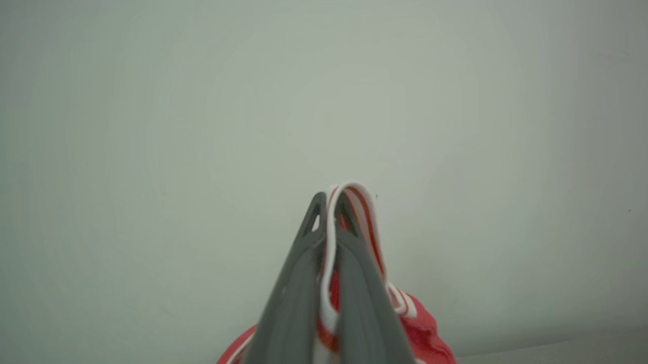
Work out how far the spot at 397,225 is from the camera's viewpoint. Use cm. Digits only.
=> 43.3
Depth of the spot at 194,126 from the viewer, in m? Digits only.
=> 0.386
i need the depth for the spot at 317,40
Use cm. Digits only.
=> 37.2
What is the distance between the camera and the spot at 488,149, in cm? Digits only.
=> 41.6
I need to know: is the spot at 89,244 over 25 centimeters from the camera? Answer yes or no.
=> yes
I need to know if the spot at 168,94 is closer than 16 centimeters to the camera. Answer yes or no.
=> no
